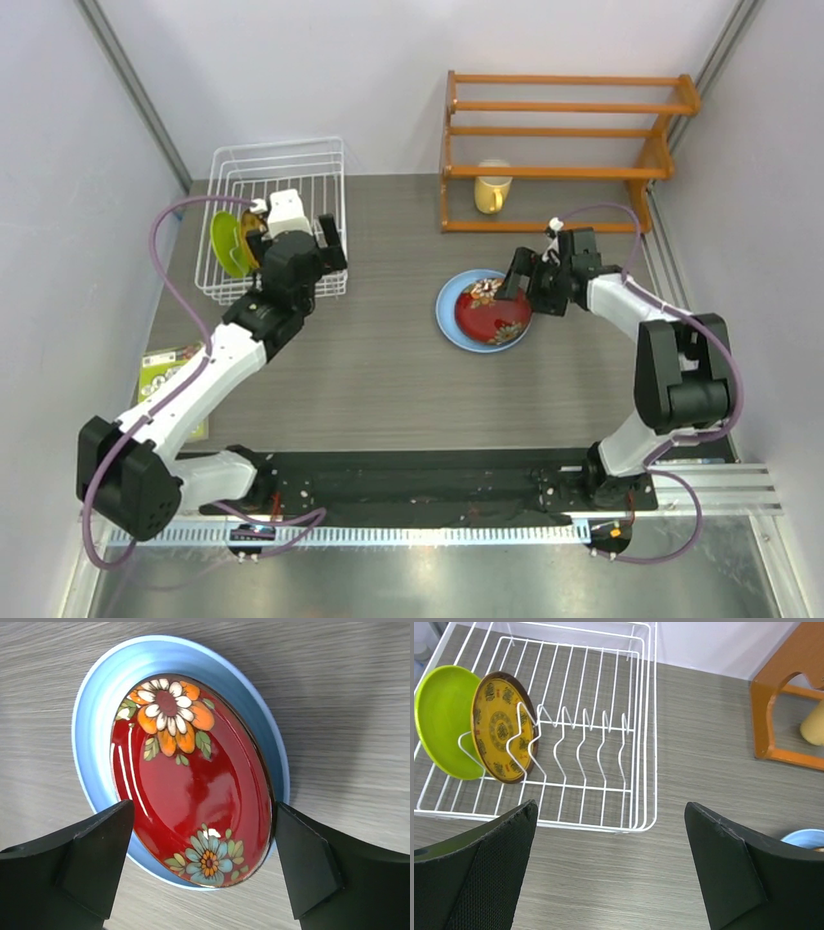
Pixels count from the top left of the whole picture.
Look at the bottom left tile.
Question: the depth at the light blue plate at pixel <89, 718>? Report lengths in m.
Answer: Close to 0.218 metres.

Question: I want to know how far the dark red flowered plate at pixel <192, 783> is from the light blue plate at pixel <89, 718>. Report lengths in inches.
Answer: The distance is about 4.9 inches.

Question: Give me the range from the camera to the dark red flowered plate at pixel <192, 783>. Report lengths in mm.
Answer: The camera is 157 millimetres from the dark red flowered plate at pixel <192, 783>.

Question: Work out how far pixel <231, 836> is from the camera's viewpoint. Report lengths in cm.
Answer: The camera is 15.4 centimetres from pixel <231, 836>.

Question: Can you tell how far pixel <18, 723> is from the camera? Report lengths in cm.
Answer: It's roughly 32.4 centimetres from the lens.

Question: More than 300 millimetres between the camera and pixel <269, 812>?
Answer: No.

